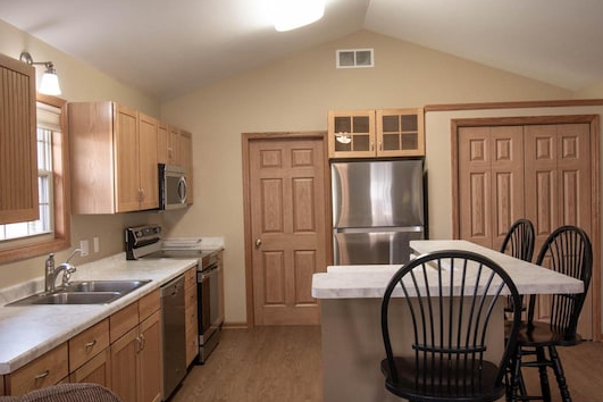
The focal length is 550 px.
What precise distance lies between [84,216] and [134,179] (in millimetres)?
419

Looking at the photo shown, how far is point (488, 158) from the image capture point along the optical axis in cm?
490

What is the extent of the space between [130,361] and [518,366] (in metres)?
1.92

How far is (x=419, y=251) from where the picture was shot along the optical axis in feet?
10.8

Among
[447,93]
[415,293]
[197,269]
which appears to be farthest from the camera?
[447,93]

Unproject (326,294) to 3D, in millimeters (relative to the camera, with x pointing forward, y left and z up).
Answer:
(2057, -93, -351)

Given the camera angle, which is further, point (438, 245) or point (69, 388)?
point (438, 245)

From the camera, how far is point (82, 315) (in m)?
2.41

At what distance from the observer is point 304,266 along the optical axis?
18.5 feet

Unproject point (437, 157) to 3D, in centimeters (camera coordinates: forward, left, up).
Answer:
(489, -121, 39)

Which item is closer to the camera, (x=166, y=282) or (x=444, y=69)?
(x=166, y=282)

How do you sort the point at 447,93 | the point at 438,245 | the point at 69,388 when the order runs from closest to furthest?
1. the point at 69,388
2. the point at 438,245
3. the point at 447,93

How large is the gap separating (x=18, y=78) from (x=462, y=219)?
3.73 metres

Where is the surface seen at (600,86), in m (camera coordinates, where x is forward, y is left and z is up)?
(4.93, -2.66, 1.01)

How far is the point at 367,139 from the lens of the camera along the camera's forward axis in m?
5.02

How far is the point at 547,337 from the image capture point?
8.11 feet

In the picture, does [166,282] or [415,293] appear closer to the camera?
[415,293]

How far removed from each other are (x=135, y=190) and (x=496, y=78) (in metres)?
3.65

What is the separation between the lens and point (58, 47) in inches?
133

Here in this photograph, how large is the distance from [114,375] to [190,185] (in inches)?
116

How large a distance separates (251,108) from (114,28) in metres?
2.29

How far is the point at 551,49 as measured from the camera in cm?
449

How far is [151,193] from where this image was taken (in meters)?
4.21
